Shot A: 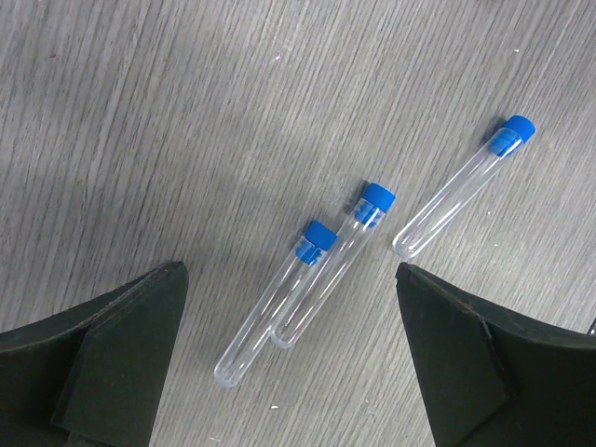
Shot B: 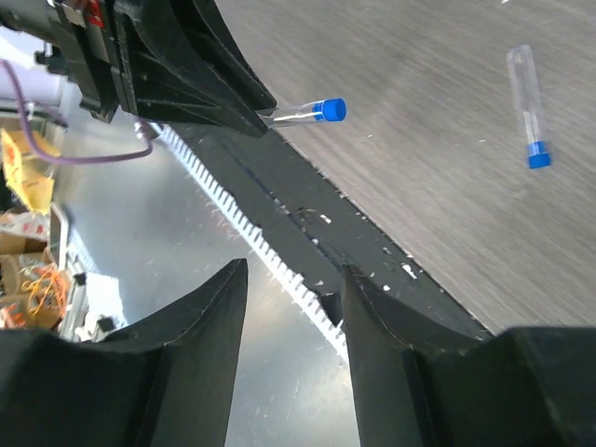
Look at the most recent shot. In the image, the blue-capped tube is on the right.
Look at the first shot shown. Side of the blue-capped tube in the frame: right.
